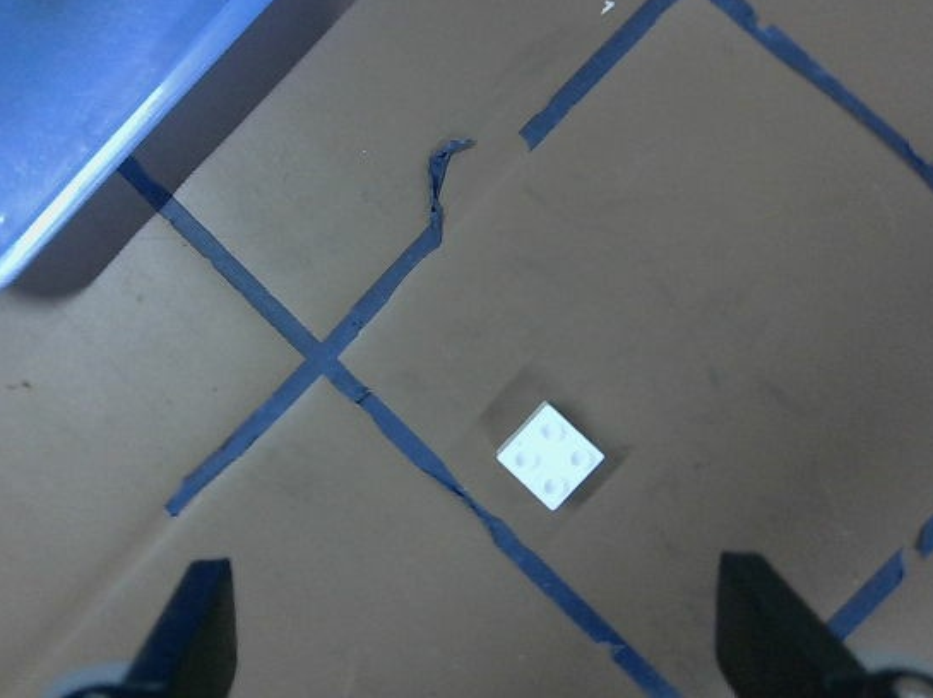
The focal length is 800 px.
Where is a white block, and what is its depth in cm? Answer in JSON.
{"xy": [548, 454], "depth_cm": 33.6}
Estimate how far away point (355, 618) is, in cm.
35.8
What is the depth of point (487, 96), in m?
0.356
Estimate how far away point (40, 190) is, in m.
0.382
